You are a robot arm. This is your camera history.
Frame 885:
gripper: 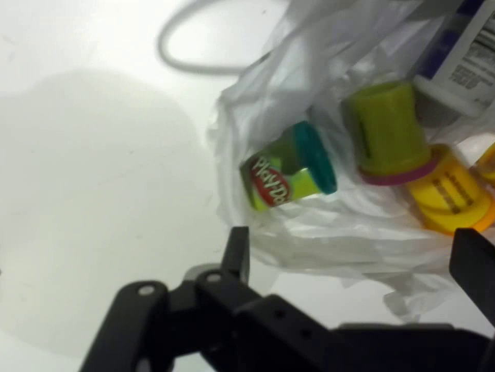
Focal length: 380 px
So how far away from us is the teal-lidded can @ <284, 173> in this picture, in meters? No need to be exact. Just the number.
0.23
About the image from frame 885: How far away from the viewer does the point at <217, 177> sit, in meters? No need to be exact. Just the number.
0.29
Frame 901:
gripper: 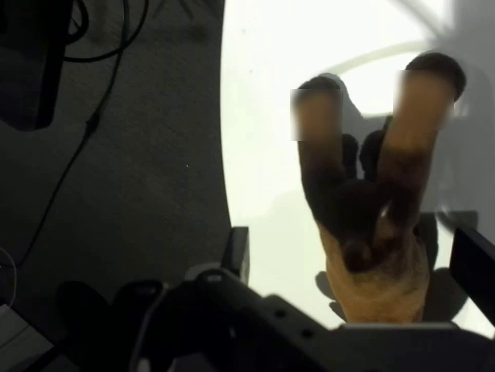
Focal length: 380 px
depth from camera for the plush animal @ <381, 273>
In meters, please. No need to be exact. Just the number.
0.17
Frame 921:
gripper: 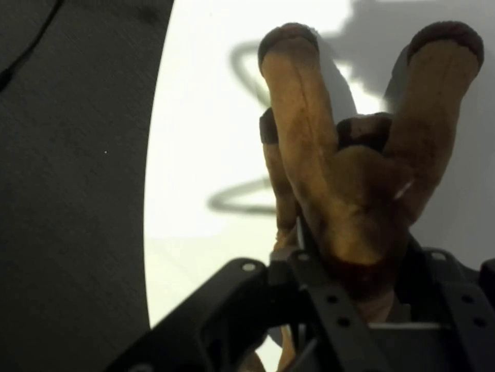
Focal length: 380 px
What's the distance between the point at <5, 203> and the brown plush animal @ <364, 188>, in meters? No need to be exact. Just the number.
1.44
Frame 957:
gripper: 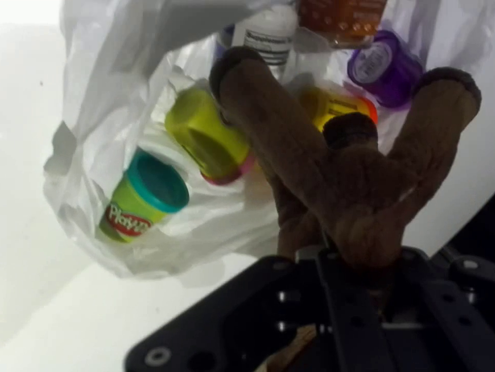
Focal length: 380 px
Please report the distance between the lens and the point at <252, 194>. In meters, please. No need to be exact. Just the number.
0.33
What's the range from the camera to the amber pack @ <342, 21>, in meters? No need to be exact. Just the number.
0.25
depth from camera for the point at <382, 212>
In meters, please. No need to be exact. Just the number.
0.12
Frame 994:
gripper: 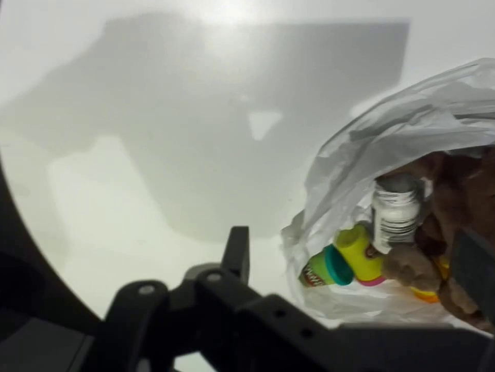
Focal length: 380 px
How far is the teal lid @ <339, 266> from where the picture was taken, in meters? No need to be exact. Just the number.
0.42
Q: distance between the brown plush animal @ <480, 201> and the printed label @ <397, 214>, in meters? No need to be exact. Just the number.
0.07
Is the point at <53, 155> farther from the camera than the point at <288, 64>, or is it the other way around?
point at <53, 155>
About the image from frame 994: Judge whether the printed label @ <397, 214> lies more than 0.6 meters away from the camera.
No.
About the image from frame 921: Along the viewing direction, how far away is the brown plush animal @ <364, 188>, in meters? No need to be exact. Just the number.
0.12
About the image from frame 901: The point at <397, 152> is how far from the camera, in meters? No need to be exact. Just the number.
0.17
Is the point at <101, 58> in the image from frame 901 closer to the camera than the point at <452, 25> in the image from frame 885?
No.
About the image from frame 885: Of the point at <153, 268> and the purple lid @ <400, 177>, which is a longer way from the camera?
point at <153, 268>
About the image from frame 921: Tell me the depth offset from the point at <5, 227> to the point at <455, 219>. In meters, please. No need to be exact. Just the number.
-1.13
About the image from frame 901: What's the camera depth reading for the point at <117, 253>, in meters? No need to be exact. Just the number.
1.58
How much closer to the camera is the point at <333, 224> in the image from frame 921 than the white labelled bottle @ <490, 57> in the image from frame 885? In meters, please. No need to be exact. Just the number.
0.08
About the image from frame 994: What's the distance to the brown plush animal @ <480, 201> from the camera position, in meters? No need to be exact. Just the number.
0.31
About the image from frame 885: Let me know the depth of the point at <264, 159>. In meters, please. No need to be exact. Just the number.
0.24
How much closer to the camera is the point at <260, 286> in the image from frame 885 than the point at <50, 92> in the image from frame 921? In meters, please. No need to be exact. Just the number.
0.82
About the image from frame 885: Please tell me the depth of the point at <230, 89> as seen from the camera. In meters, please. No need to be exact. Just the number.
0.25
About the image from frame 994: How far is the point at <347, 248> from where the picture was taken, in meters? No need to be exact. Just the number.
0.39
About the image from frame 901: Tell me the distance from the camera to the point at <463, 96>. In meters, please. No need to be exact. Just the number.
0.20
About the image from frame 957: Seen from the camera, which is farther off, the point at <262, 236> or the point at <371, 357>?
point at <262, 236>
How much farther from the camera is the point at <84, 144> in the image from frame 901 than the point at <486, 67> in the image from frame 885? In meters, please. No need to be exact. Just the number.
1.24
